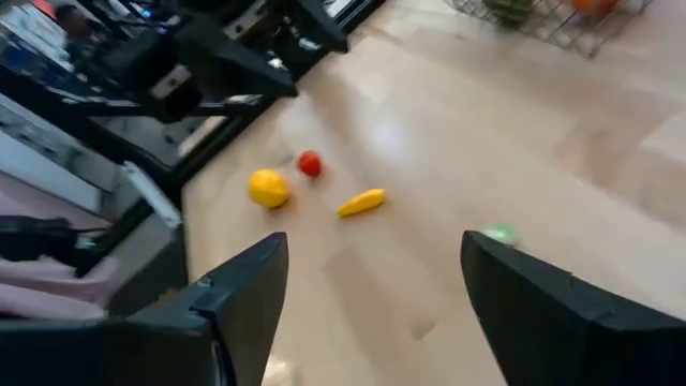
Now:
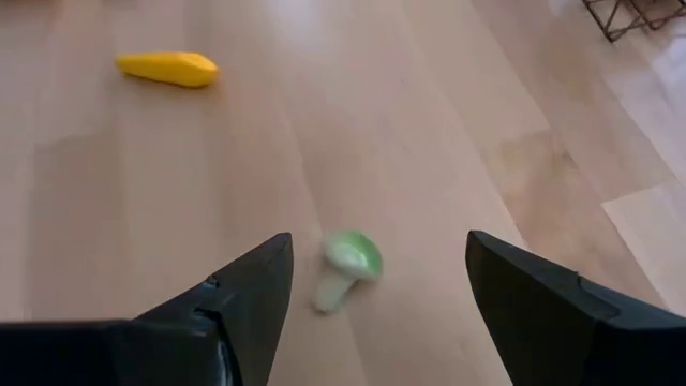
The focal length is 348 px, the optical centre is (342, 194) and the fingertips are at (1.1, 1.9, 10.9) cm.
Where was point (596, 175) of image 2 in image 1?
[627, 131]
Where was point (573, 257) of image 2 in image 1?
[642, 181]
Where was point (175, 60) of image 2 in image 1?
[364, 197]
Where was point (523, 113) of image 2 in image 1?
[557, 125]
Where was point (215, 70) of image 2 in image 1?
[383, 192]
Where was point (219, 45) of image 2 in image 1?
[375, 179]
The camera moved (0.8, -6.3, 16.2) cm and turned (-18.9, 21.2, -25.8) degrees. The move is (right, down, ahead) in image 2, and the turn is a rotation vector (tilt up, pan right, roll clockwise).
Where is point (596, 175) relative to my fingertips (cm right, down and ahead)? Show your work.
Same point in image 1: (627, 131)
Lens distortion: small
With the camera's turn undone = (627, 131) rotated by (18.9, -21.2, 25.8) degrees = (489, 121)
Disparity in x = 489 − 596 = -107 px
Pixels from centre = 489 − 342 = 147 px
Depth = (focal length × move right − pixels from centre × move ahead) / disparity = (348 × 0.8 − 147 × 16.2) / (-107) = (278.4 − 2381.4) / (-107) = -2103 / (-107) = 19.7 cm
Right of the camera ≈ 14.6 cm
Down from the camera ≈ -1.1 cm
Offset = (right, down, depth) − fingertips = (14.6, -1.1, 19.7) − (1.1, 1.9, 10.9) = (13.5, -3.0, 8.8) cm
Between the fingers? no
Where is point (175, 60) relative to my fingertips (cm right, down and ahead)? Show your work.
Same point in image 1: (364, 197)
Lens distortion: small
With the camera's turn undone = (364, 197) rotated by (18.9, -21.2, 25.8) degrees = (257, 58)
Disparity in x = 257 − 175 = 82 px
Pixels from centre = 257 − 342 = -85 px
Depth = (focal length × move right − pixels from centre × move ahead) / disparity = (348 × 0.8 − (-85) × 16.2) / 82 = (278.4 − (-1377)) / 82 = 1655.4 / 82 = 20.2 cm
Right of the camera = (x − centre x) × depth / focal length = (175 − 342) × 20.2 / 348 = -9.7 cm
Down from the camera = (y − centre y) × depth / focal length = (60 − 194) × 20.2 / 348 = -7.8 cm
Offset = (right, down, depth) − fingertips = (-9.7, -7.8, 20.2) − (1.1, 1.9, 10.9) = (-10.8, -9.7, 9.3) cm
Between the fingers? no
